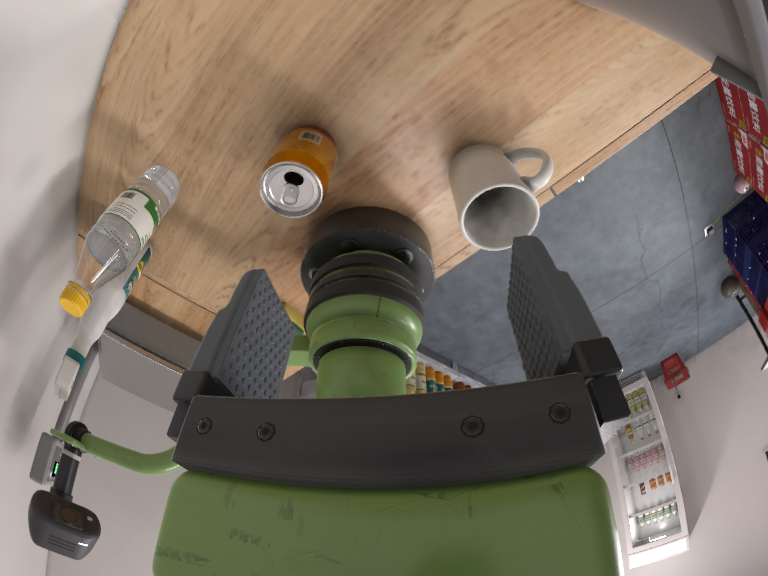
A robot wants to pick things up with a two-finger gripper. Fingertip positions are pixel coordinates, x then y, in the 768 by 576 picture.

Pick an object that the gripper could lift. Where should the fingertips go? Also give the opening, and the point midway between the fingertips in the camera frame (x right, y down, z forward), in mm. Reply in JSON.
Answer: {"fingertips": [[258, 155], [338, 190]], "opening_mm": 86, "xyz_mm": [-83, -111, 300]}

